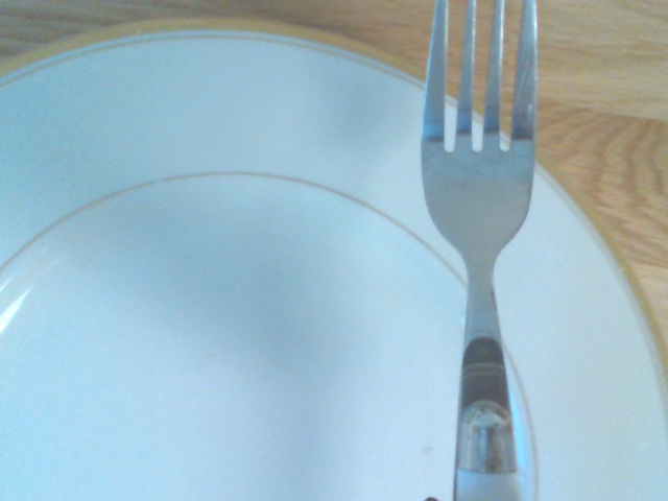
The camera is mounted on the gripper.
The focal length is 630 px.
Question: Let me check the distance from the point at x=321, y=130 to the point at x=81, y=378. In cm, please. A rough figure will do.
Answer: 10

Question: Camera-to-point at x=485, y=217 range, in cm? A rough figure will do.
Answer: 14

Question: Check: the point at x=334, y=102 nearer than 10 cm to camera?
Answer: no

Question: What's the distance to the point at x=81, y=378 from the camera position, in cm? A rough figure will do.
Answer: 18

